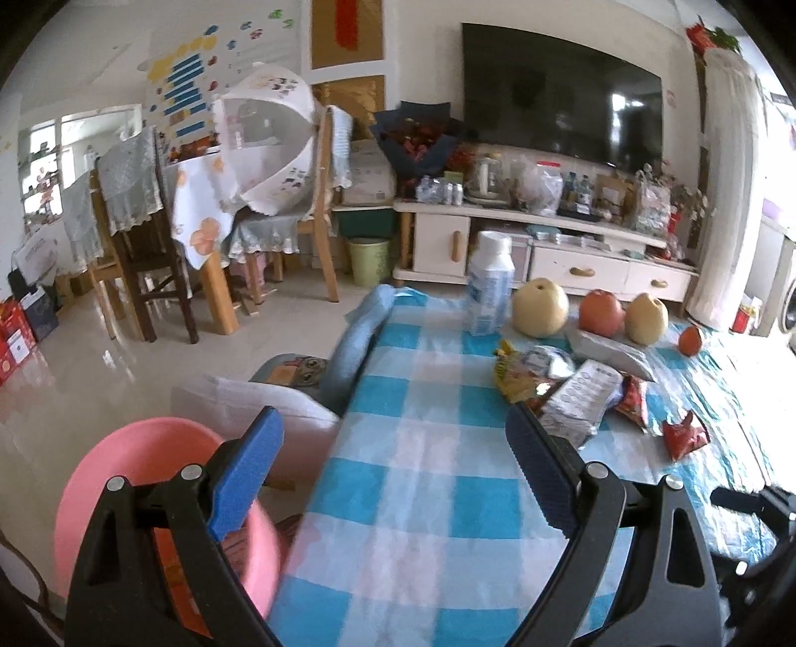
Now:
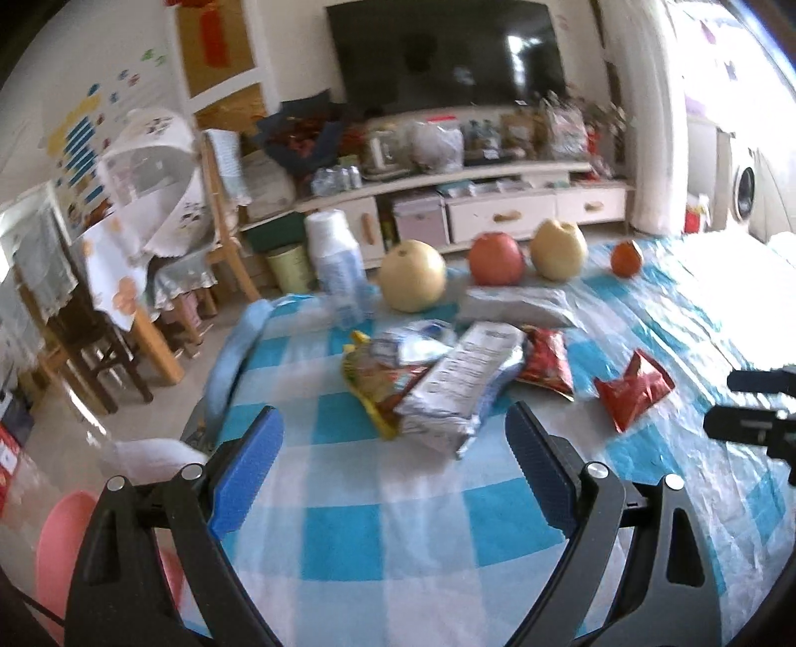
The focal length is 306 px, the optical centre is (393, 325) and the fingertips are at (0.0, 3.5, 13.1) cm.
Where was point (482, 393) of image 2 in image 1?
[600, 410]
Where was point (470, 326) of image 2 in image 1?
[585, 361]
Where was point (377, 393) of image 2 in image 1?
[521, 393]
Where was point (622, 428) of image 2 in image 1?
[675, 459]
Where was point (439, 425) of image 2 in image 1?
[575, 425]
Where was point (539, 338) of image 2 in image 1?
[633, 382]
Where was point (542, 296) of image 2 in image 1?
[631, 352]
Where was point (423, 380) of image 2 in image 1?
[558, 392]
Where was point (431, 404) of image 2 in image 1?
[567, 409]
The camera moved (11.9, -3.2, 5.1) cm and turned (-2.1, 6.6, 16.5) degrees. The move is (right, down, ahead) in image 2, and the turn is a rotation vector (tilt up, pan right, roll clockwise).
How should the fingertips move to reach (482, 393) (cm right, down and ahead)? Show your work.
In image 1: (600, 410)
Lens distortion: too large to triangulate
Depth by eye: about 20.6 cm
Right of the camera: about 6.3 cm
Down from the camera: about 4.8 cm
Offset = (right, down, depth) - fingertips = (6.3, 4.8, 20.6) - (0.0, 3.5, 13.1) = (6.3, 1.3, 7.5) cm
Between the fingers? no
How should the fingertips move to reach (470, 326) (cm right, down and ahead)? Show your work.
In image 1: (585, 361)
Lens distortion: too large to triangulate
Depth by eye: about 29.7 cm
Right of the camera: about 7.7 cm
Down from the camera: about 0.1 cm
Offset = (right, down, depth) - fingertips = (7.7, 0.1, 29.7) - (0.0, 3.5, 13.1) = (7.7, -3.4, 16.6) cm
Between the fingers? no
